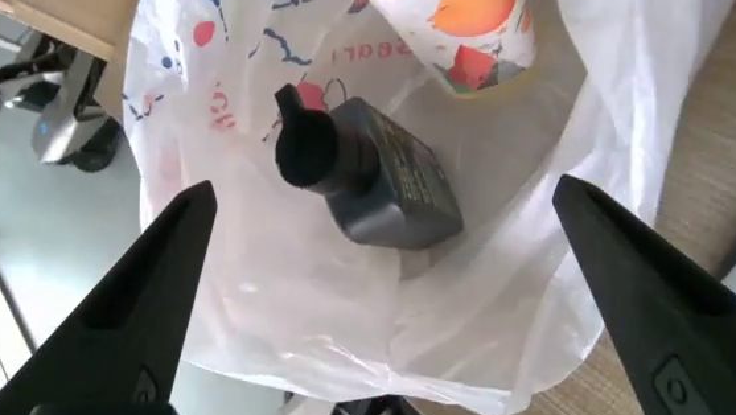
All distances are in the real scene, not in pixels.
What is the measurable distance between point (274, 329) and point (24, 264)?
2.335 metres

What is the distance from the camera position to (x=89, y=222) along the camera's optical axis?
1738 millimetres

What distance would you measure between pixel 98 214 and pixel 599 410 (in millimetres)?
1932

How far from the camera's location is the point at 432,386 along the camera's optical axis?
8.14 inches

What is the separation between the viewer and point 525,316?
0.744 feet

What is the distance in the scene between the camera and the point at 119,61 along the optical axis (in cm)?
49.4

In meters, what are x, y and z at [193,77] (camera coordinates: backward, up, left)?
(-0.190, 0.058, 0.078)

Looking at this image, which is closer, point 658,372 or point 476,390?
point 658,372

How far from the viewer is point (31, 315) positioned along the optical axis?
1860 mm

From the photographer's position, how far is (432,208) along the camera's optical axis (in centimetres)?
22.4

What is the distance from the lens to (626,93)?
164 mm

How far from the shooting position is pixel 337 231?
0.283 metres

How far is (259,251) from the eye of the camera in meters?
0.248

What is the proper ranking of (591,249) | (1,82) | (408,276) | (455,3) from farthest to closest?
(1,82)
(408,276)
(455,3)
(591,249)

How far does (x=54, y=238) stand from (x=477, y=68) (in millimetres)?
2184

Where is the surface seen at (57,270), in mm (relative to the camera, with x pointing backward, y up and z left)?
(-1807, -274, 1357)

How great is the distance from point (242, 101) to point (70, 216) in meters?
1.982

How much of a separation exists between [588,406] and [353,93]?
24.1cm

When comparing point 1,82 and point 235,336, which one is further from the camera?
point 1,82

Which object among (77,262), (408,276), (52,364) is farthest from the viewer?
(77,262)

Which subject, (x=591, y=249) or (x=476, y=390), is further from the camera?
(x=476, y=390)

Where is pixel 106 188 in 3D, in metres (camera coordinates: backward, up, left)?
(-1.716, 0.079, 1.074)
